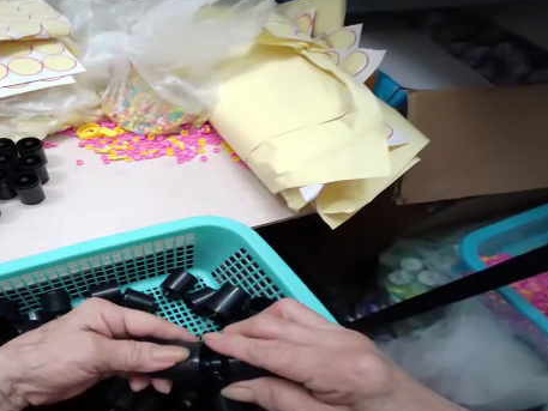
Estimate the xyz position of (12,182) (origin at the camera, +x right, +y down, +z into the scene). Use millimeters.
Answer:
(-255, -34, 328)

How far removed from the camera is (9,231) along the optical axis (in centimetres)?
32.8

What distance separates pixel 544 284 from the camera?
2.306 feet

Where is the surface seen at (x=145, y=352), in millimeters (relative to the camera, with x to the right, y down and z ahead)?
(-68, 112, 205)

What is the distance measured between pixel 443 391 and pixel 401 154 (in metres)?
0.433

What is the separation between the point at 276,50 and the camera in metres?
0.534

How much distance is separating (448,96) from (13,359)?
0.549 meters

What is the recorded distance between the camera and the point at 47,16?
450 mm

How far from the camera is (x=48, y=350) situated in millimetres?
175

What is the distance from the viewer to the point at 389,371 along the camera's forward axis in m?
0.199

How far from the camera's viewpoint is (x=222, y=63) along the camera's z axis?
533mm

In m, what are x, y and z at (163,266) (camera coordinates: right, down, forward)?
(-0.108, 0.083, 0.383)

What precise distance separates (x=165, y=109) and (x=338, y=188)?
23.4 centimetres

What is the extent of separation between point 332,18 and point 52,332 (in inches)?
22.10

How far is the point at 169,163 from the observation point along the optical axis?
18.11 inches

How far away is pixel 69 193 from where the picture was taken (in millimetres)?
385
